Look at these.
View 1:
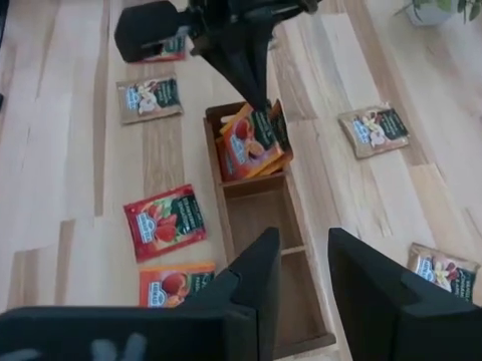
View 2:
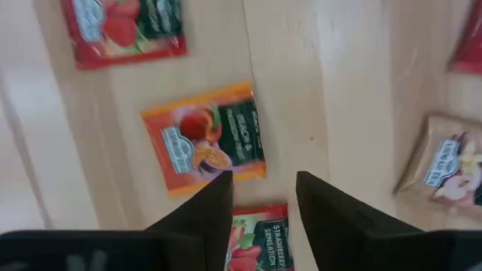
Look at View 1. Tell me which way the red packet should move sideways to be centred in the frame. right
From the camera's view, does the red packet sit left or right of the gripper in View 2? left
